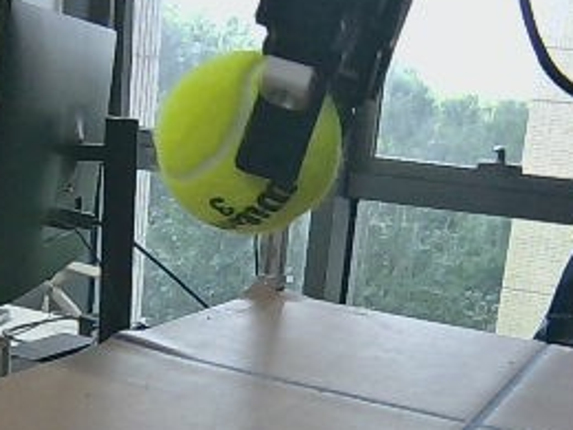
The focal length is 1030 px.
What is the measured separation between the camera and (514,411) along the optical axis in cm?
100.5

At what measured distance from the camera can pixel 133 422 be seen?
0.844 meters

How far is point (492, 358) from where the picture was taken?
1.217m

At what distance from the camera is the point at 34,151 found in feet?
3.685

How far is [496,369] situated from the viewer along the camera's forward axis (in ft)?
3.804

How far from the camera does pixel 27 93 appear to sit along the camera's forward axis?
108.0 cm

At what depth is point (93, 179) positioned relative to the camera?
4.623 feet

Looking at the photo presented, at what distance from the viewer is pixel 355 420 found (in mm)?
917

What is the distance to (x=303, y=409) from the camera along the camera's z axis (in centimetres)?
93.0
